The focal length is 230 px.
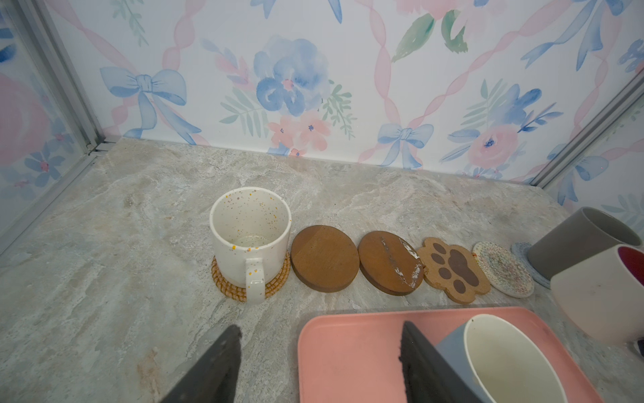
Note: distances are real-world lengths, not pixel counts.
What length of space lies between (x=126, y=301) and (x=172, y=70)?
14.84 inches

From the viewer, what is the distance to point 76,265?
27.9cm

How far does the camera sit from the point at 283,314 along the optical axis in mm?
286

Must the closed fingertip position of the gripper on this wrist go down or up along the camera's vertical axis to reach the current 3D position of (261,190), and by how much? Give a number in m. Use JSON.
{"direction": "up", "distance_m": 0.067}

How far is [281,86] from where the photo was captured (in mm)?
459

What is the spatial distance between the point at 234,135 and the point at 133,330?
38.2cm

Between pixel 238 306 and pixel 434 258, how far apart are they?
321 mm

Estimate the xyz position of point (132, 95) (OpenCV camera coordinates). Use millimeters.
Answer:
(-360, -199, 439)

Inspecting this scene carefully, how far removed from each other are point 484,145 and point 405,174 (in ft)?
0.82

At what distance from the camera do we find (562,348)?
31.6cm

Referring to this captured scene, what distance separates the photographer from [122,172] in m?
0.39

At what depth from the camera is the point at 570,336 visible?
0.34m

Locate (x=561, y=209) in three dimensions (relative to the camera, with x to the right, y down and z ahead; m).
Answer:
(0.647, 0.011, 0.596)

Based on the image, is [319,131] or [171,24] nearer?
[171,24]

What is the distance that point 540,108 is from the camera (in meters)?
0.56

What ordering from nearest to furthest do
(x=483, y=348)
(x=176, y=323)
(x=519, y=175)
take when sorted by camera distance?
(x=483, y=348)
(x=176, y=323)
(x=519, y=175)

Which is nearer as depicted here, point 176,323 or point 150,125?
point 176,323

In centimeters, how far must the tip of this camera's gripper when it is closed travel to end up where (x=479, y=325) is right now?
20.6

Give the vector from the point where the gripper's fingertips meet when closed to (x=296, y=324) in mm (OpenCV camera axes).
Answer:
(-27, 89, 186)

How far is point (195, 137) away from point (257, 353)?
1.442 ft

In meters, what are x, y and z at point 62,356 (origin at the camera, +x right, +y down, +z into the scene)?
(-0.250, 0.139, 0.221)

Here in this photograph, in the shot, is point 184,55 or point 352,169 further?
point 352,169

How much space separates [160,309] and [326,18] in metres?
0.49

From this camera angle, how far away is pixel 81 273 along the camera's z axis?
0.27 meters

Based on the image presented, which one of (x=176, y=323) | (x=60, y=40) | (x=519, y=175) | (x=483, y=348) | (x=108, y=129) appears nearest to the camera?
(x=483, y=348)

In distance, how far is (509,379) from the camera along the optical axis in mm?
222

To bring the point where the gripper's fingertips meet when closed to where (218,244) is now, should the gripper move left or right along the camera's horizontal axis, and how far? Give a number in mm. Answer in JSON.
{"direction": "left", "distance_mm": 102}
